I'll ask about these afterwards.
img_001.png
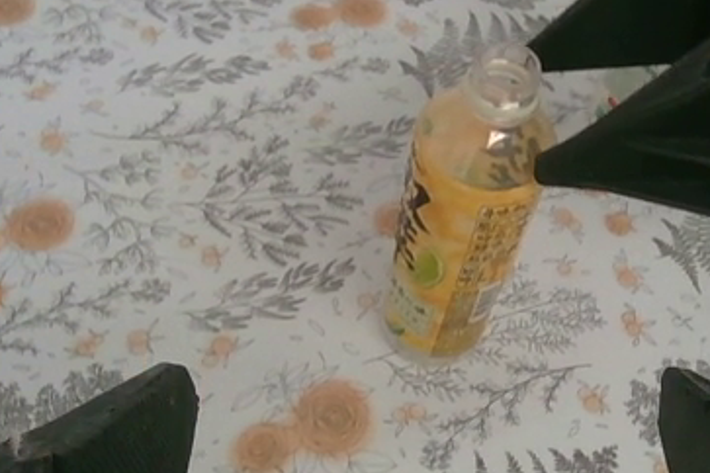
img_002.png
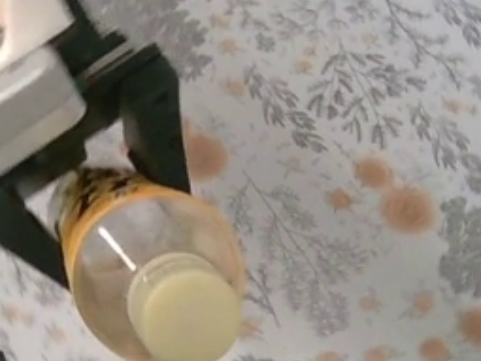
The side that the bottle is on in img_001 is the right.
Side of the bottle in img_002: left.
